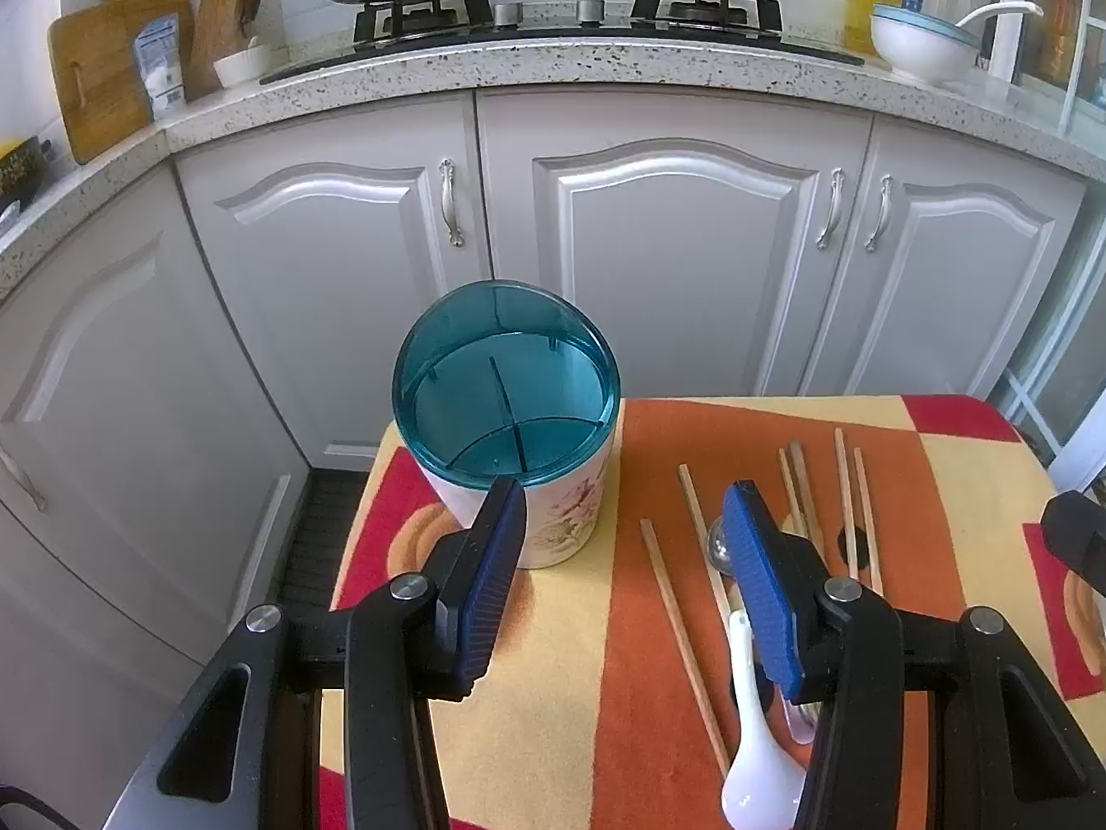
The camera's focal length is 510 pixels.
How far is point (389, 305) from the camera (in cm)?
62.3
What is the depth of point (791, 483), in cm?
35.5
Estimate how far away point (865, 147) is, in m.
0.500
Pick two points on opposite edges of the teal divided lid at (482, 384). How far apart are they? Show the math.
Physical size ≈ 12.0 cm
Edges: (393, 384), (619, 384)
Size in the image = 619 − 393 = 226 px
